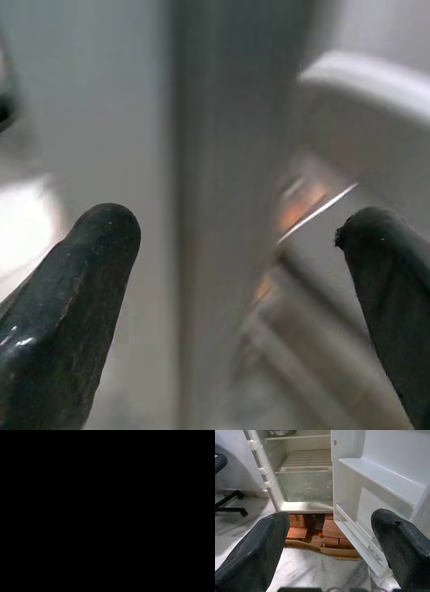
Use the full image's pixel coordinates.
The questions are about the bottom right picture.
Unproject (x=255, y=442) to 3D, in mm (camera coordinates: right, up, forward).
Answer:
(-309, 307, 620)

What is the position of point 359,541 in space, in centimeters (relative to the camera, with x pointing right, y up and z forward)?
(16.1, -13.6, 60.1)

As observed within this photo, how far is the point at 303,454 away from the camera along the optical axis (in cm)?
87.9

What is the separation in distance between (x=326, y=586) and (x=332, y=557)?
0.583 feet

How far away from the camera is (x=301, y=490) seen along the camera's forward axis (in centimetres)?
89.0

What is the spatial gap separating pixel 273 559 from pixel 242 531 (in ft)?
3.987

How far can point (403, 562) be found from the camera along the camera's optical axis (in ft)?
0.221

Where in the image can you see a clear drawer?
(304, 486)

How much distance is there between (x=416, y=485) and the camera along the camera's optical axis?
0.348m

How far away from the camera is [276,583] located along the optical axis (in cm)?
80.0

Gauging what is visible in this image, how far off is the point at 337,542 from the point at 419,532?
0.814 metres

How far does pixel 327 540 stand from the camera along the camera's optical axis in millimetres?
864

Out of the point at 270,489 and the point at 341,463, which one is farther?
the point at 270,489

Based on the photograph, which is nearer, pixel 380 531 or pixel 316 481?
pixel 380 531

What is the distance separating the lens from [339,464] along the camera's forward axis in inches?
20.30

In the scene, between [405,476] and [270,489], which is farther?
[270,489]

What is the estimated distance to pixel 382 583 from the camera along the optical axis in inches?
30.12

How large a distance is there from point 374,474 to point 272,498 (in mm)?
625
